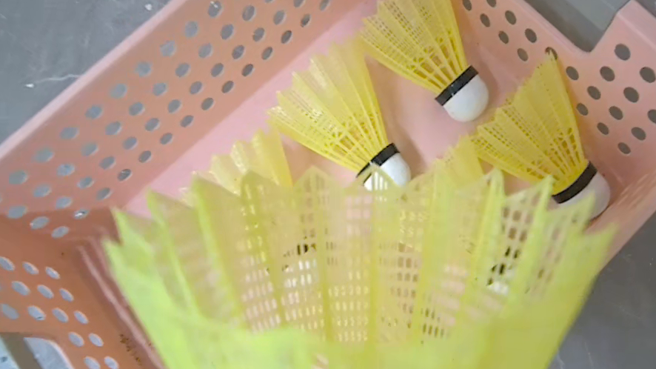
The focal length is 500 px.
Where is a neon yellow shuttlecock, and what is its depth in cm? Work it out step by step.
Position in the image: (412, 29)
Endpoints: (383, 64), (459, 35)
Size in pixels = √((459 - 383)² + (64 - 35)²) = 81 px
Actual size ≈ 4.3 cm
Depth = focal length · actual size / size in pixels = 500 · 4.3 / 81 = 26.5 cm
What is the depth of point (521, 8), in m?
0.26
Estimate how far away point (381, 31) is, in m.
0.27
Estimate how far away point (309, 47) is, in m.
0.32
